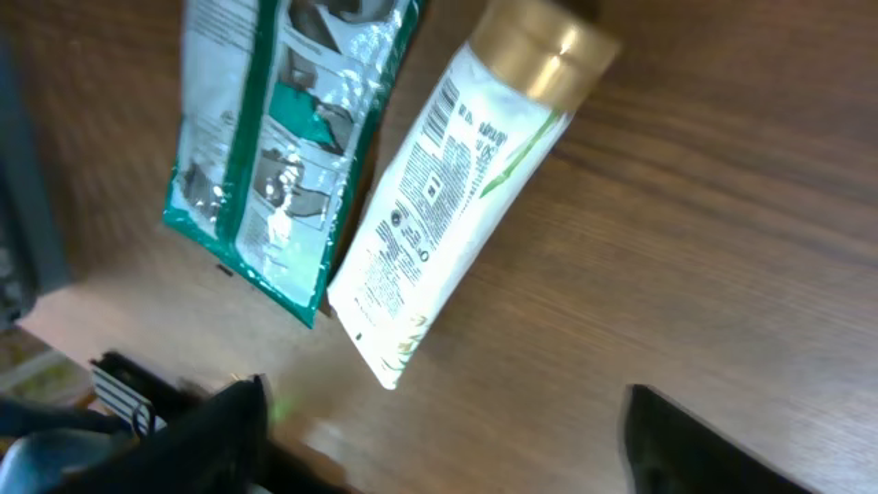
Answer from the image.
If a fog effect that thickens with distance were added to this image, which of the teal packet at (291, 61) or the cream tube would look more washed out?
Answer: The teal packet.
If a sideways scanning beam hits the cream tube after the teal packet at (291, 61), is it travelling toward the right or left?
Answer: Right.
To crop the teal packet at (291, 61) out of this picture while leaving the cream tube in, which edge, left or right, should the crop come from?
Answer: Left.
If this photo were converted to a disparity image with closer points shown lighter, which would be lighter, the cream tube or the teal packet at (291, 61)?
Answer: The cream tube.
